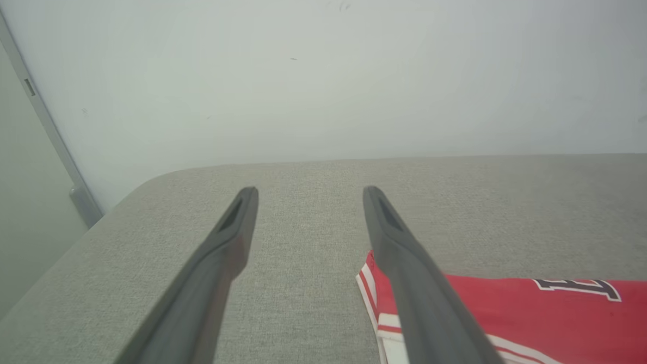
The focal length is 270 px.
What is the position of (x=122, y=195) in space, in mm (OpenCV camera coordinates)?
(-570, 39, 740)

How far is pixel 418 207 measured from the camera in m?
0.342

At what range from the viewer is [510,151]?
656 millimetres

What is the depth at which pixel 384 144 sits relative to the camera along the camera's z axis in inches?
25.53

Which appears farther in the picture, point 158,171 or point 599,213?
point 158,171

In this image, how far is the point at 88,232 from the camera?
36.1cm

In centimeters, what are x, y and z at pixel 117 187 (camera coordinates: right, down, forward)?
(-57.6, 1.7, 72.6)

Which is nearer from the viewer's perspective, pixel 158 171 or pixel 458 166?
pixel 458 166

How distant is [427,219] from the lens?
31.8 centimetres

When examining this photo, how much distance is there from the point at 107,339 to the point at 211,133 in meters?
0.500

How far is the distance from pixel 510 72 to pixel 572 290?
1.650 ft

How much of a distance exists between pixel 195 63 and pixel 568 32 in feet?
2.555

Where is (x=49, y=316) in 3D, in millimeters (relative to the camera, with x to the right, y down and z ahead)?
(-264, 130, 241)

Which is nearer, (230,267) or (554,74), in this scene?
(230,267)

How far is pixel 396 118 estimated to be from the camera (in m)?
0.615

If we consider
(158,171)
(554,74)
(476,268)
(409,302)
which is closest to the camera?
(409,302)

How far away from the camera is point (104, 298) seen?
0.829 feet

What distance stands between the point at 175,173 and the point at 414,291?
1.703ft

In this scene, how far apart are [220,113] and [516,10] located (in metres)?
0.652

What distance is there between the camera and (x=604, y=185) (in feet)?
1.203

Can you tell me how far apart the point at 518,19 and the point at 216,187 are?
650mm

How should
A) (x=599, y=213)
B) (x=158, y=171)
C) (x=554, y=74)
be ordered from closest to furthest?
(x=599, y=213)
(x=554, y=74)
(x=158, y=171)

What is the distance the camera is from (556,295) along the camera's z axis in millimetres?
225
